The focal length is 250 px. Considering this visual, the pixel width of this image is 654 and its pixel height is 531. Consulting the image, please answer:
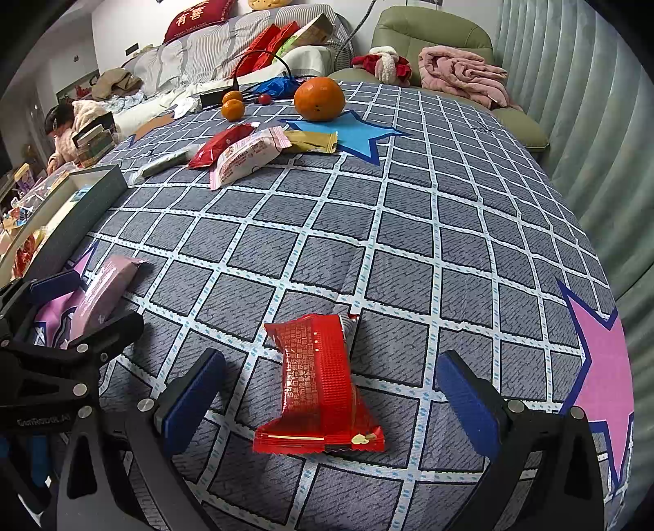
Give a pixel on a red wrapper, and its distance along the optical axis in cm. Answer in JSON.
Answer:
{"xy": [319, 380], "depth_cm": 8.1}

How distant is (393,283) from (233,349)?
91 mm

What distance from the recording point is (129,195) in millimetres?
199

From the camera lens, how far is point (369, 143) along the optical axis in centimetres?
23.5

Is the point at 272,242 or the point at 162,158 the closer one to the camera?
the point at 272,242

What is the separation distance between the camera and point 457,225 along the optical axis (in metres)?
0.16

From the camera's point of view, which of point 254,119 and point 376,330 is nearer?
point 376,330

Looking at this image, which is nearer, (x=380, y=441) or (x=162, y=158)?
(x=380, y=441)

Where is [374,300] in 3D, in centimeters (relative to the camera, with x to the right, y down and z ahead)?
(2.3, 1.1, 12.9)

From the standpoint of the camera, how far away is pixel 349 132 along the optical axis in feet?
0.83

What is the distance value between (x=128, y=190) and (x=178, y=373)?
239 mm

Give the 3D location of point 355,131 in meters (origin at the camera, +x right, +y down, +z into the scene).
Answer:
(0.030, -0.171, 0.255)

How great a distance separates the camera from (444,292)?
0.13 metres

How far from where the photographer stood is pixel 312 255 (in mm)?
146

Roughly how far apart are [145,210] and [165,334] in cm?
13.7

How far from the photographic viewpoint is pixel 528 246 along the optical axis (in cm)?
15.5

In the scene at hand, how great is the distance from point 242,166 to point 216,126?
18.6cm

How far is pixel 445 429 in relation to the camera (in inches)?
3.54
